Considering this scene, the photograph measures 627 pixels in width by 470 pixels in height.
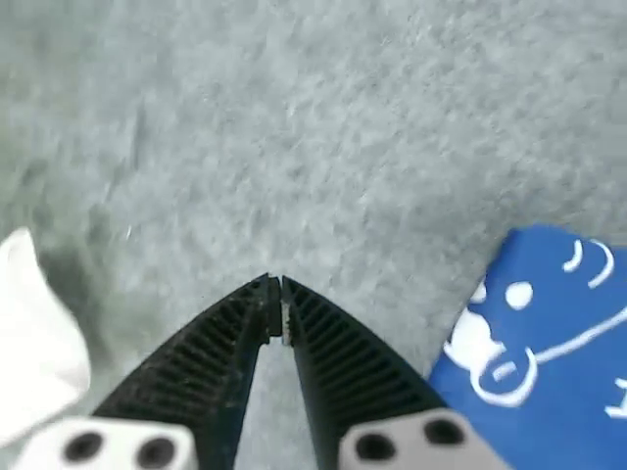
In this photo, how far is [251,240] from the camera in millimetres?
181

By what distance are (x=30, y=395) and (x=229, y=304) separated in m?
0.143

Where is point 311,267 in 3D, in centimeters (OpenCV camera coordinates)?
(0.1, 1.7, 18.6)

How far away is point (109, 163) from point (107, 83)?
2.9 centimetres

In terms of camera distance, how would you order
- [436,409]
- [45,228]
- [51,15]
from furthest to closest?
1. [45,228]
2. [51,15]
3. [436,409]

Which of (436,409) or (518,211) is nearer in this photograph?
(436,409)

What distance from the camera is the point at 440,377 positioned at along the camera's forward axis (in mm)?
188

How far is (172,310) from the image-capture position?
0.189m

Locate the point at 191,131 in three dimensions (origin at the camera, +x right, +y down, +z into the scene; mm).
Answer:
(-44, -36, 168)

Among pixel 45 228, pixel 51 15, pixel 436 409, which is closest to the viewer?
pixel 436 409

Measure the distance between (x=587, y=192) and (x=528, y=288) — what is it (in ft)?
0.168

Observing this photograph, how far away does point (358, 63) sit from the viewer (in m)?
0.163

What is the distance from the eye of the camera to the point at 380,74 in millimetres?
164

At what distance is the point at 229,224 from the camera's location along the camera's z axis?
17.9cm

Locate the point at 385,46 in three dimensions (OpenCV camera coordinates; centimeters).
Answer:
(2.8, -6.6, 16.1)

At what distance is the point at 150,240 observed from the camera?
179 millimetres

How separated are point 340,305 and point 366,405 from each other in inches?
4.22

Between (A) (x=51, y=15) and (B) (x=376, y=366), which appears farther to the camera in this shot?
(A) (x=51, y=15)

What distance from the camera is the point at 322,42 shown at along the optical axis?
0.160 metres

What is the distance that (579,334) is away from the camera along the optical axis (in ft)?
0.585

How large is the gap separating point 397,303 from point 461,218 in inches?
1.78

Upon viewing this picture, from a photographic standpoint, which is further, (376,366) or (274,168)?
(274,168)
